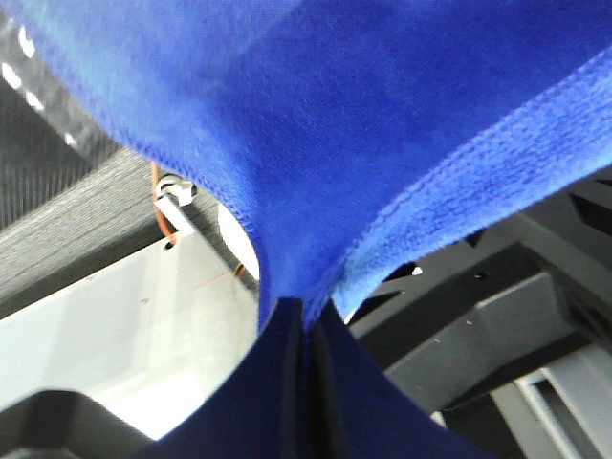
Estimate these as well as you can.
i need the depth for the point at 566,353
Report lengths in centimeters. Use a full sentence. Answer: The camera is separated from the point at 566,353 by 29.3 centimetres.
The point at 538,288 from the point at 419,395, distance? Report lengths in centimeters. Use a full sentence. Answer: From the point at 538,288 to the point at 419,395 it is 9.1 centimetres.
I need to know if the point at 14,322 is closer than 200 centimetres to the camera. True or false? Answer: true
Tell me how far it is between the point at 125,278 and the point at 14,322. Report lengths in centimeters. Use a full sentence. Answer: The distance of the point at 125,278 from the point at 14,322 is about 25.5 centimetres.
